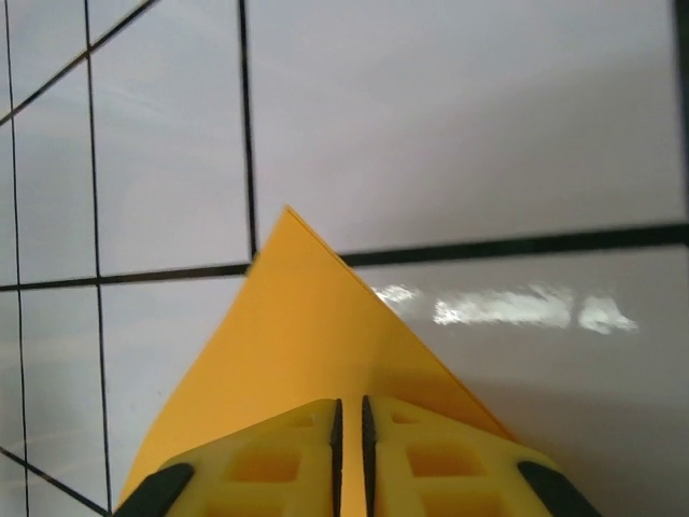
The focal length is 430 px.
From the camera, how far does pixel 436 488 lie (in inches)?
2.26

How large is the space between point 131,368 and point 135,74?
0.372 ft

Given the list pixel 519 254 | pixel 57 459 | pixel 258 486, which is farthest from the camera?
pixel 57 459

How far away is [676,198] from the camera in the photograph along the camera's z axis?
0.214 ft

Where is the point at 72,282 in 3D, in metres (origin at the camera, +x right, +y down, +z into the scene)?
(-0.127, 0.009, 0.197)

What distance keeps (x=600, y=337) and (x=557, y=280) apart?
0.012 metres

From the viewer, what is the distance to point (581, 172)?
7.3 centimetres

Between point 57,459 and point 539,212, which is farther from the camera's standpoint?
point 57,459

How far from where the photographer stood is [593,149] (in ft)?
0.236

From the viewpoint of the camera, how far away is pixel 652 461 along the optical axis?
6.8cm

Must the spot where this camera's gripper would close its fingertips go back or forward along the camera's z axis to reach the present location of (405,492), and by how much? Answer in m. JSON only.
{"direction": "back", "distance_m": 0.037}

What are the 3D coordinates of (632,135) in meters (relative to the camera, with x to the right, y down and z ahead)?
(0.047, -0.021, 0.069)

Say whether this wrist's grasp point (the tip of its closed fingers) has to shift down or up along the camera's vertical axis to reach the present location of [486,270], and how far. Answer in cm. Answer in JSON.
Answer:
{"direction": "up", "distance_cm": 3.3}

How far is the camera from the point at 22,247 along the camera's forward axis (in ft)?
0.775

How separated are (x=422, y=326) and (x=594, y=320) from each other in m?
0.033

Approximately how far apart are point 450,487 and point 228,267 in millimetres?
92

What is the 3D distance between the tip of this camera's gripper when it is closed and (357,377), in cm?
1.1

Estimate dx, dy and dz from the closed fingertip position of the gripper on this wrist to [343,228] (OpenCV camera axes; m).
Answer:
(-0.002, -0.043, 0.010)

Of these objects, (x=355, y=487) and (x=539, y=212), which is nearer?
(x=539, y=212)

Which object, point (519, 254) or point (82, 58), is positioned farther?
point (82, 58)

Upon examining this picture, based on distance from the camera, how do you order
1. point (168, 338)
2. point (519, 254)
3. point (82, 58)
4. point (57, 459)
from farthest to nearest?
point (57, 459) → point (82, 58) → point (168, 338) → point (519, 254)

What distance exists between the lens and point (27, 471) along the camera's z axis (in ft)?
0.785

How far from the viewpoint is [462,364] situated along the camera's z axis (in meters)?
0.086

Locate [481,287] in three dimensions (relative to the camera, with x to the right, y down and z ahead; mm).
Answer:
(27, 5, 84)

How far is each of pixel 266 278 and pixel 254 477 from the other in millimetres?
59

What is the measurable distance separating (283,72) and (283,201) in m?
0.035

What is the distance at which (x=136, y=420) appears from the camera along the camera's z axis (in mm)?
164
